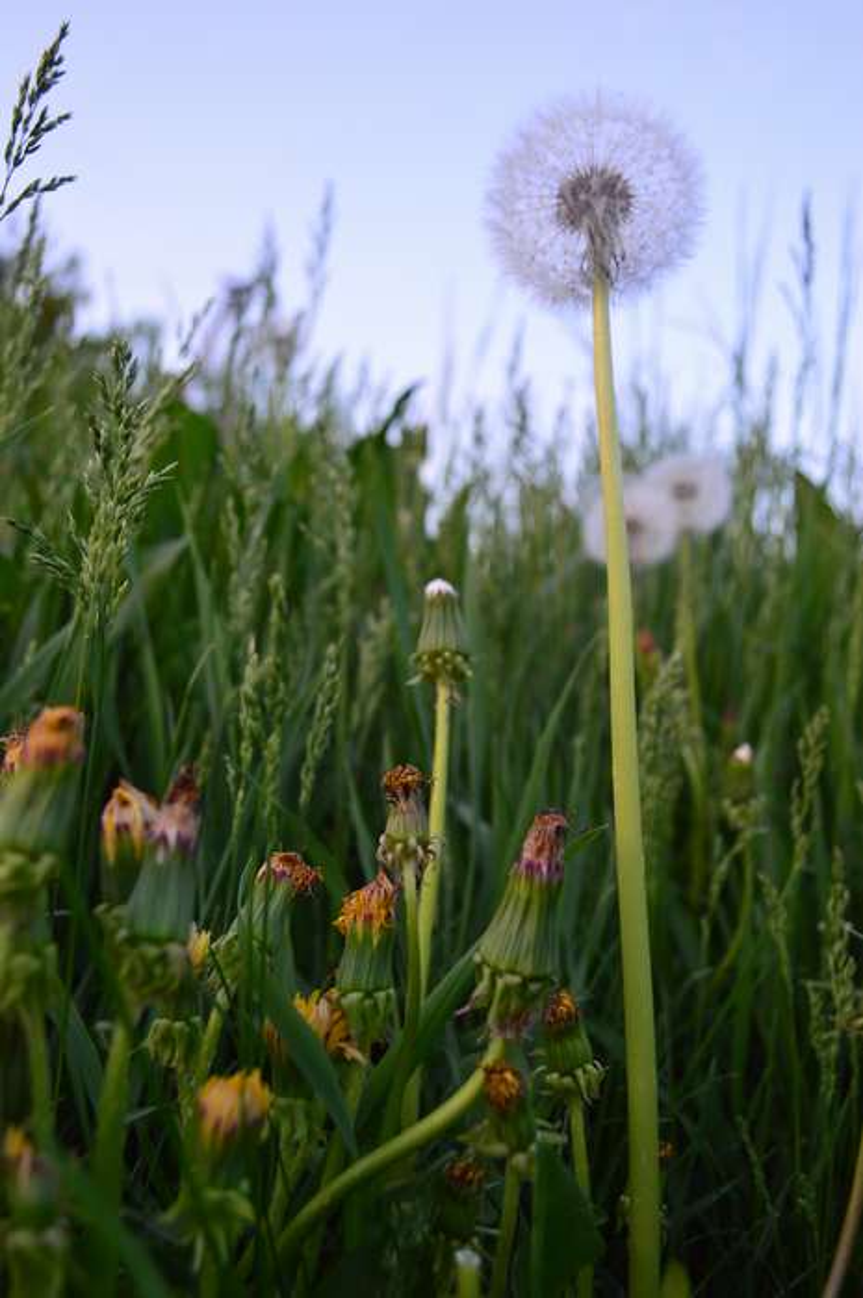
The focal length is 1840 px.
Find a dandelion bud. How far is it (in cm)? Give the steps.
Location: (524, 929)
Edges: (500, 1031), (552, 811)
Span in the image = sqrt((552 - 500)**2 + (1031 - 811)**2) = 226 px
Physical span ~ 3.9 cm
Distance from the camera = focal length * physical span / span in the image = 1840 * 3.9 / 226 = 31.8 cm
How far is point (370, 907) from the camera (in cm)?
34.1
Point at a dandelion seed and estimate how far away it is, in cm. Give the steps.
Location: (594, 199)
Edges: (498, 251), (689, 149)
Span in the image = sqrt((689 - 498)**2 + (251 - 149)**2) = 217 px
Physical span ~ 4.7 cm
Distance from the camera = focal length * physical span / span in the image = 1840 * 4.7 / 217 = 39.9 cm
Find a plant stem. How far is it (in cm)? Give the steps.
Location: (631, 837)
Edges: (602, 280), (646, 1297)
Span in the image = sqrt((646 - 602)**2 + (1297 - 280)**2) = 1018 px
Physical span ~ 19.6 cm
Distance from the camera = focal length * physical span / span in the image = 1840 * 19.6 / 1018 = 35.4 cm
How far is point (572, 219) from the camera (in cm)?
39.1
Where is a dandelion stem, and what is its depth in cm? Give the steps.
Location: (435, 829)
Edges: (424, 996), (446, 681)
Span in the image = sqrt((446 - 424)**2 + (996 - 681)**2) = 316 px
Physical span ~ 6.7 cm
Distance from the camera = focal length * physical span / span in the image = 1840 * 6.7 / 316 = 39.0 cm
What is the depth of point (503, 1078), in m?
0.317
